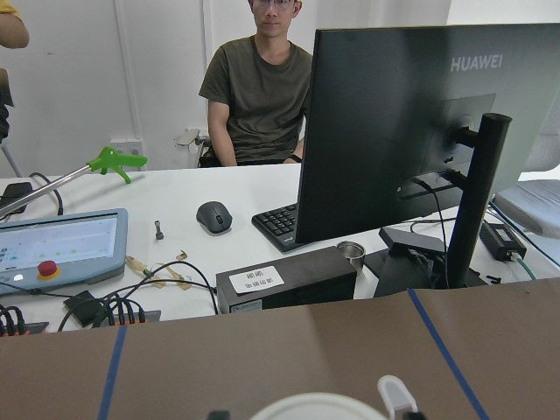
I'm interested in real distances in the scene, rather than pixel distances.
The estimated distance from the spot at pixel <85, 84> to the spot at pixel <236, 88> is 1.0 meters.
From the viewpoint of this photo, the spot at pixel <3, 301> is 0.7 meters away.
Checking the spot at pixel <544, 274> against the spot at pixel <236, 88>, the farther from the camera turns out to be the spot at pixel <236, 88>.
